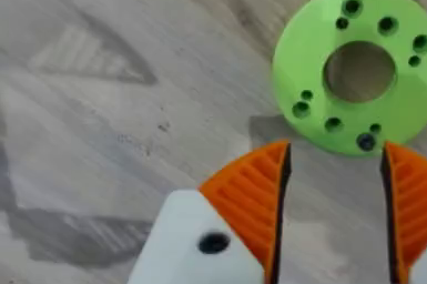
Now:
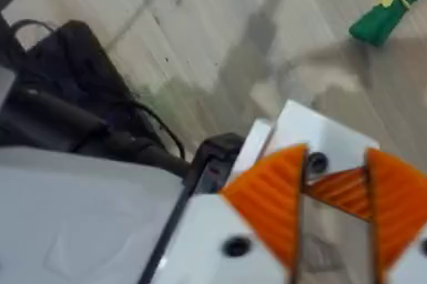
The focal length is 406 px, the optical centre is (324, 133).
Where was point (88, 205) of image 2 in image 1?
out of view
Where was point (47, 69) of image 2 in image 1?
out of view
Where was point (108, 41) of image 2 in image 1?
out of view
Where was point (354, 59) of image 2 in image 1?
out of view
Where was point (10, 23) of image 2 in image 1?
out of view
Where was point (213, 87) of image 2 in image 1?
out of view
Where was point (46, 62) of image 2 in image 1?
out of view
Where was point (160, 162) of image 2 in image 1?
out of view
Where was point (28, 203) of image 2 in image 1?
out of view
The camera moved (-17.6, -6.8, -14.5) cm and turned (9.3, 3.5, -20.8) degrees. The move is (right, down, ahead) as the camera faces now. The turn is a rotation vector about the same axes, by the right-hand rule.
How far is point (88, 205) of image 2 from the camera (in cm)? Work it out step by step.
In image 1: out of view, so can't triangulate
Estimated depth: about 15.8 cm
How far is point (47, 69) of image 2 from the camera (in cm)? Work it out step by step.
In image 1: out of view, so can't triangulate
Estimated depth: about 38.8 cm
